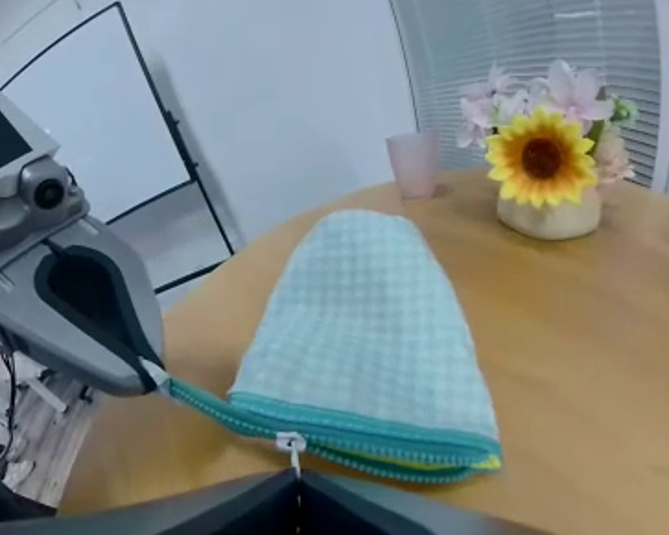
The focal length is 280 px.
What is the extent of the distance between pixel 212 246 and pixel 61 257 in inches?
63.46

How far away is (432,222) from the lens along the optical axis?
0.38m

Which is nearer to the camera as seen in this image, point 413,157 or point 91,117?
point 413,157

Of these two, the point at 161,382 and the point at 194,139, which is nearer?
the point at 161,382

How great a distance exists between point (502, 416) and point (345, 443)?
9.5cm

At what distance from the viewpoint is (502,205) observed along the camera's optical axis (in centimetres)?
32.9

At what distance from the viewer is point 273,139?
150.1cm

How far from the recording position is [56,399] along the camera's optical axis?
134.0 cm

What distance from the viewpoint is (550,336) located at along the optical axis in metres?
0.18

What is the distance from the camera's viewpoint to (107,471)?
135 millimetres

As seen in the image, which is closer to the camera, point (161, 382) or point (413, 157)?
point (161, 382)

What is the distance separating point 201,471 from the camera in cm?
13.2

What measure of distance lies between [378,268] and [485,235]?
0.643 ft

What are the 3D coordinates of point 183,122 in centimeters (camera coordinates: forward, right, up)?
(134.9, -76.9, 80.8)

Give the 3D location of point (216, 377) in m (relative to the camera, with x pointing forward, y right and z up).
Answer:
(0.207, -0.099, -0.089)

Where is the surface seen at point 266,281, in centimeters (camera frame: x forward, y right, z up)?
(33.7, -8.3, -1.5)

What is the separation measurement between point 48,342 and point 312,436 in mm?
141

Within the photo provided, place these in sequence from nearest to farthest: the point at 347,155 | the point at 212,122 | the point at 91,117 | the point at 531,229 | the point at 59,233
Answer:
the point at 59,233 → the point at 531,229 → the point at 91,117 → the point at 212,122 → the point at 347,155

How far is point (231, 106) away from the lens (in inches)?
54.30

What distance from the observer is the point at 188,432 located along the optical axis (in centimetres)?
16.0

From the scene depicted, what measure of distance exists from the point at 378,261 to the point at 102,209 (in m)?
1.55

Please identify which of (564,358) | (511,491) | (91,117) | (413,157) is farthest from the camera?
(91,117)

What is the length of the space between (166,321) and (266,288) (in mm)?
139
